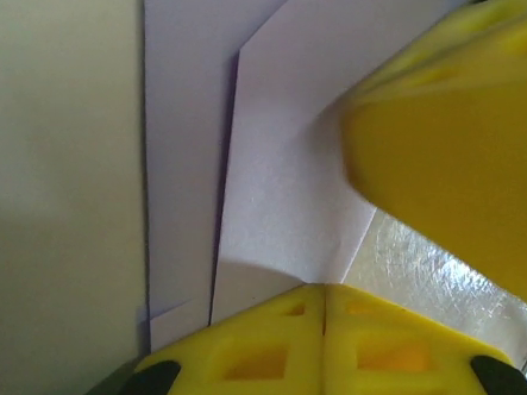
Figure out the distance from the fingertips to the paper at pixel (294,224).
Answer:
Approximately 0.8 in.
